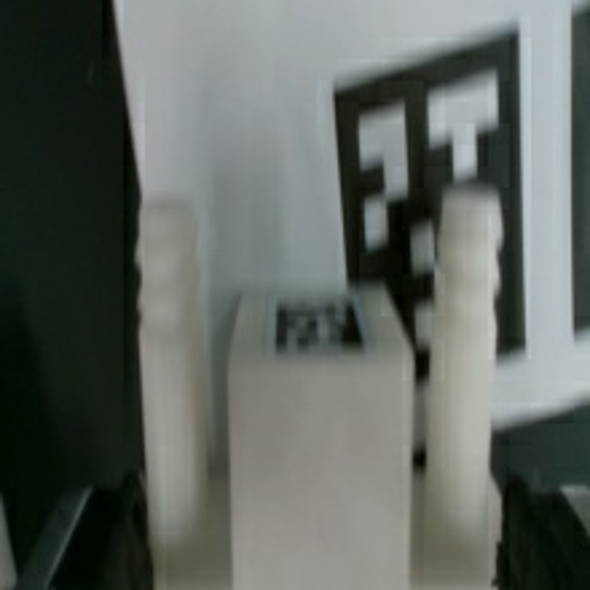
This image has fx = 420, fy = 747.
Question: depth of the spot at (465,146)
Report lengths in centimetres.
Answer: 11.2cm

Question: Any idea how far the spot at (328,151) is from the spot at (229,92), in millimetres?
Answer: 27mm

